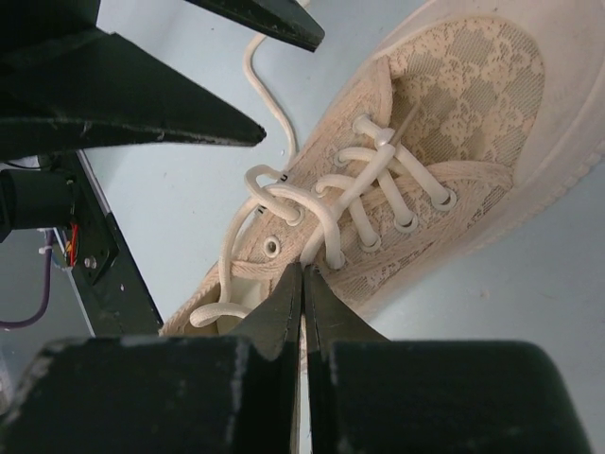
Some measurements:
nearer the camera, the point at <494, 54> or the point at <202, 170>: the point at <494, 54>
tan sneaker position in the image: <454, 104>
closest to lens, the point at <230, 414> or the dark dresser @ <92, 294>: not found
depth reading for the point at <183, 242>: 31.3 centimeters
